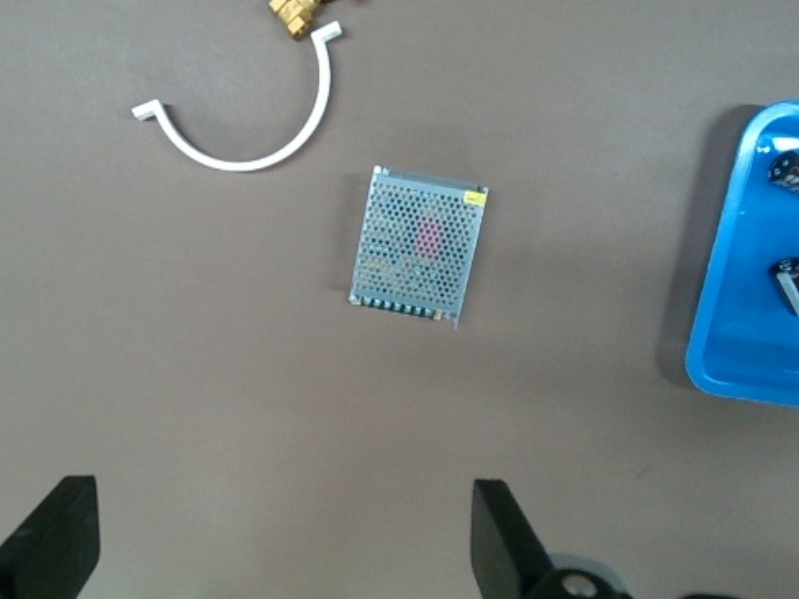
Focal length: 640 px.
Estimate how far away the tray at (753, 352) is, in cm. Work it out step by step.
True size ≈ 26.0 cm
Edge pixels: (764, 110), (764, 401)
Apparent size = 401 - 110 = 291 px
Distance from the camera = focal length * true size / apparent size = 640 * 26.0 / 291 = 57.2 cm
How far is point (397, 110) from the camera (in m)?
0.573
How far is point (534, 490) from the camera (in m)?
0.637
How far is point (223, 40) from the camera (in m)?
0.569
